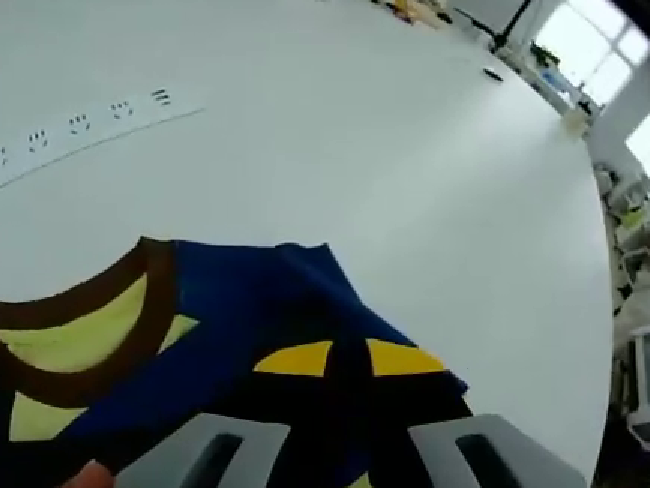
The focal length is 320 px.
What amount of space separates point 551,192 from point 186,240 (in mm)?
593

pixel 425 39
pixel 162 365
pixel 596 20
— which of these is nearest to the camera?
pixel 162 365

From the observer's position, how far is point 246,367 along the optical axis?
0.524 ft

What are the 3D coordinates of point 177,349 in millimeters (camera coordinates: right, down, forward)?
(-78, 57, 150)

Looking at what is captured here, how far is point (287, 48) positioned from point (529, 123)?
2.319 ft

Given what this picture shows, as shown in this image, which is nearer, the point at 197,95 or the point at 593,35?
the point at 197,95

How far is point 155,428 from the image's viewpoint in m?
0.122

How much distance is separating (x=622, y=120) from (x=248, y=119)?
6.127 metres

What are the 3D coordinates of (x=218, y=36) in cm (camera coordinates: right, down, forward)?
(-14.7, -26.1, 33.4)

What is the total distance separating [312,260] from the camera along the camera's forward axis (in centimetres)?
21.2

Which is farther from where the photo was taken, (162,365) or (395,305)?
(395,305)

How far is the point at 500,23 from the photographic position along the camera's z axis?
132.04 inches

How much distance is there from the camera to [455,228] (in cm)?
30.0

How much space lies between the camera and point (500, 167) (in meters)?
0.433

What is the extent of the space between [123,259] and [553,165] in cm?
79.7

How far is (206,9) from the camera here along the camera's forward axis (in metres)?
0.370

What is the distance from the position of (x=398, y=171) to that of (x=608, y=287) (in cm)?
46.4

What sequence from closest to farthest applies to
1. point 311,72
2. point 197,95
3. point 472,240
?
1. point 197,95
2. point 472,240
3. point 311,72

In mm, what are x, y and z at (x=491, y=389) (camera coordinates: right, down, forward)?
(128, 122, 211)

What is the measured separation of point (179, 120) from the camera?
23.7 centimetres

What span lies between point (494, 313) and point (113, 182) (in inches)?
12.88

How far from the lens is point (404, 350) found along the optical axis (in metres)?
0.096

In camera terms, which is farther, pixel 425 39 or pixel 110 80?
pixel 425 39
